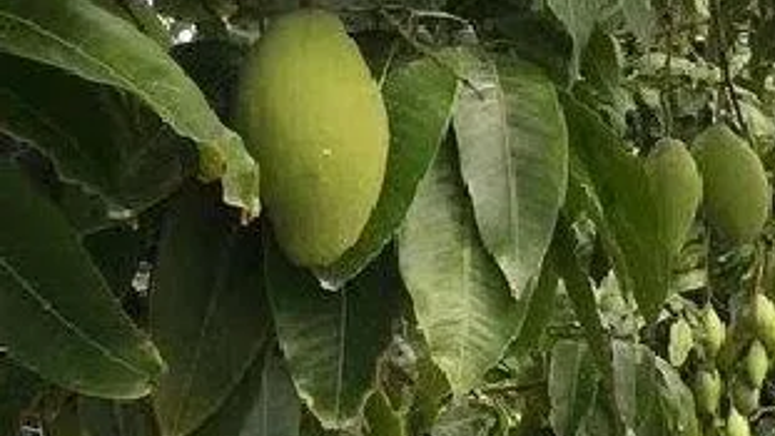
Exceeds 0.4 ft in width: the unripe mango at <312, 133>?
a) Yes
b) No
b)

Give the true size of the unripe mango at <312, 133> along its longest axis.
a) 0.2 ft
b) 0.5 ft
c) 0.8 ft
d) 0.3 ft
b)

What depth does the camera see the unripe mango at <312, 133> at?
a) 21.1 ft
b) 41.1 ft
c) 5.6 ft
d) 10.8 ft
c)

